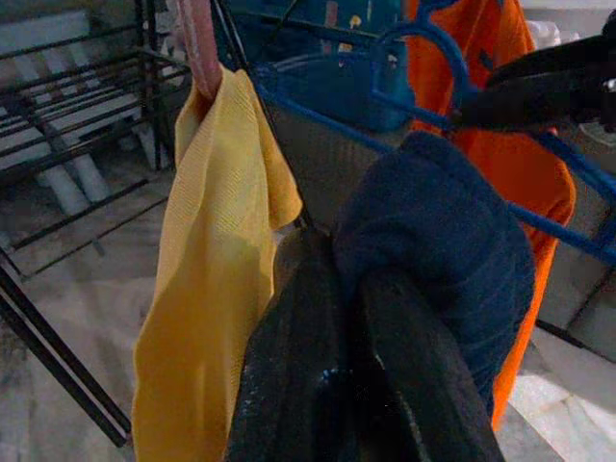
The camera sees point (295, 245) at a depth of 8.4 cm.
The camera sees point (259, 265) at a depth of 13.5 cm.
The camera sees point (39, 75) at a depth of 103.7 cm.
